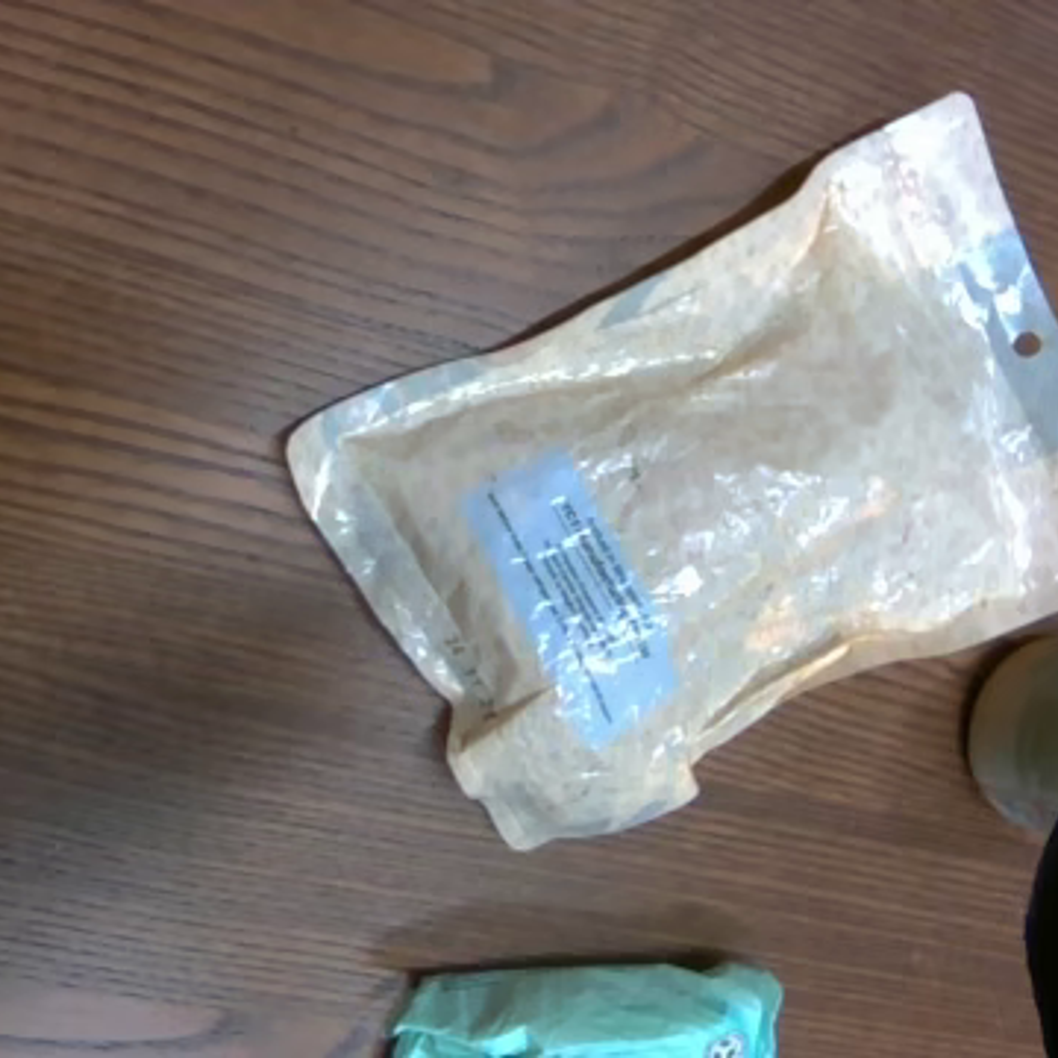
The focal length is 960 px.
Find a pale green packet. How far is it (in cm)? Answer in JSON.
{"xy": [603, 1012], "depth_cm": 27.3}
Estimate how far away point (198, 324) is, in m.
0.261
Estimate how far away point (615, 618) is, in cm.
25.5
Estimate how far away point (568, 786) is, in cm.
26.5
